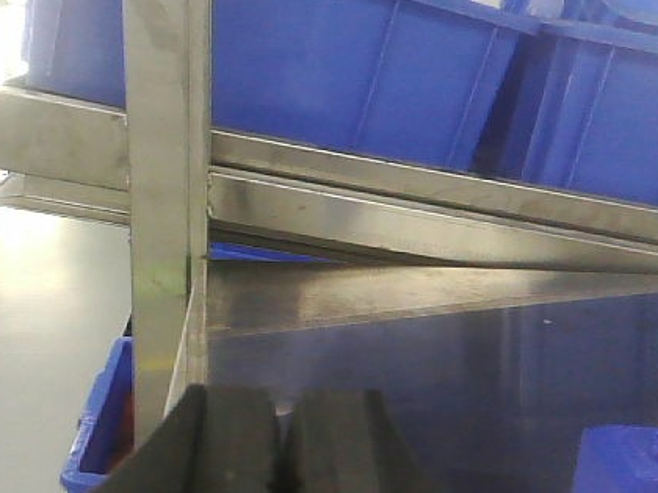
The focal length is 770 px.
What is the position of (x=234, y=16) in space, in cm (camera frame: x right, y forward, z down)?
(-8.5, 69.0, -20.6)

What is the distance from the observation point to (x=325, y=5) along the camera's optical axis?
0.70 metres

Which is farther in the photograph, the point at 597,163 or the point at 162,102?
the point at 597,163

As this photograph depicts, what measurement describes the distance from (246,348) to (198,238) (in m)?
0.16

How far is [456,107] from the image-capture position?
766mm

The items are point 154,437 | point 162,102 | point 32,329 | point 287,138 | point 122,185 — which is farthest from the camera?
point 32,329

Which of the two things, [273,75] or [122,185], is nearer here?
[122,185]

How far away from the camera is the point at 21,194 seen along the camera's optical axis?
2.163 feet

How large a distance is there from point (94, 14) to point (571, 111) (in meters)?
0.43

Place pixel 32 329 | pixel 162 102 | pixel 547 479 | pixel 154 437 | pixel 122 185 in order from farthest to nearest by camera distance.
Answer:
pixel 32 329 > pixel 122 185 > pixel 162 102 > pixel 547 479 > pixel 154 437

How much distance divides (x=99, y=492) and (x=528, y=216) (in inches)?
26.16

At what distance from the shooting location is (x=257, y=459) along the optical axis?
9.4 cm

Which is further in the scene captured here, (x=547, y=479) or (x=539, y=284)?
(x=539, y=284)

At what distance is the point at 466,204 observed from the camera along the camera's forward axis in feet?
2.31

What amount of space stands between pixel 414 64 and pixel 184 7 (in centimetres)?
25.2

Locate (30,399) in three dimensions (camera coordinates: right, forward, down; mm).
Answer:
(-706, 1780, 364)

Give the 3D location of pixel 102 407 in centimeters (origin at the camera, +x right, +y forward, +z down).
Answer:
(-28.7, 96.0, 20.5)

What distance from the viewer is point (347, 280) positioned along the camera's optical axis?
617 mm

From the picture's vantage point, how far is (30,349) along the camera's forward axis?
79.13 inches

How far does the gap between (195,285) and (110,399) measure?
49.8 cm

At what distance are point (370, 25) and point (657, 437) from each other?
1.716ft

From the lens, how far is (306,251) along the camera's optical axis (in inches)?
26.13

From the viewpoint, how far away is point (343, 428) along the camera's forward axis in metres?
0.10
